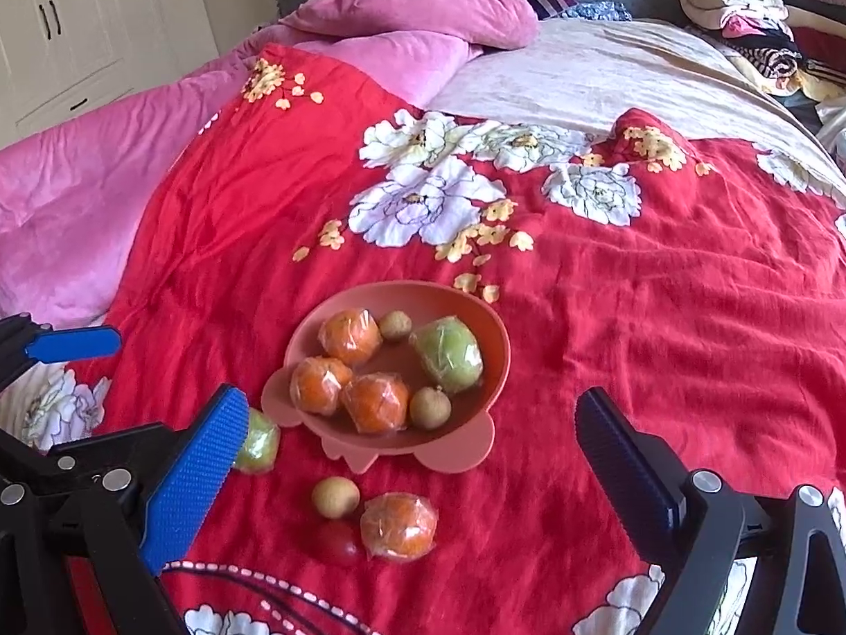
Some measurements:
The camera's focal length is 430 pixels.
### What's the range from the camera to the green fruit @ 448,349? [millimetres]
254 millimetres

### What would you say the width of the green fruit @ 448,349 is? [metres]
0.035 metres

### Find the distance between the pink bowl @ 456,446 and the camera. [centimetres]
22.3 centimetres

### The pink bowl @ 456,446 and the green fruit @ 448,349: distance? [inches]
2.3 inches

